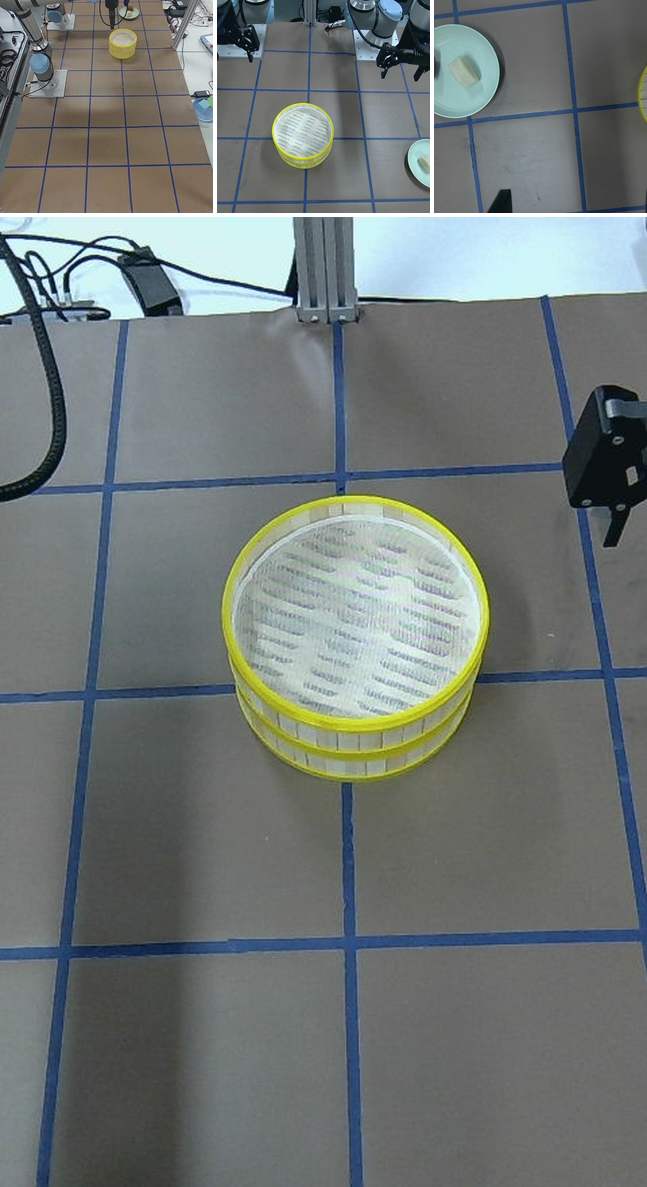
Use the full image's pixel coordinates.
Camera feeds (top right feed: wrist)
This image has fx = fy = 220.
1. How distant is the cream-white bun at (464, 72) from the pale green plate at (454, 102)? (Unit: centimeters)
8.3
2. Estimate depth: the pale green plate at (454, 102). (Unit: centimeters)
49.5
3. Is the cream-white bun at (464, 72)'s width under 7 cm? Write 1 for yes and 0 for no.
1
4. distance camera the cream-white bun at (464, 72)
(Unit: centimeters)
45.4
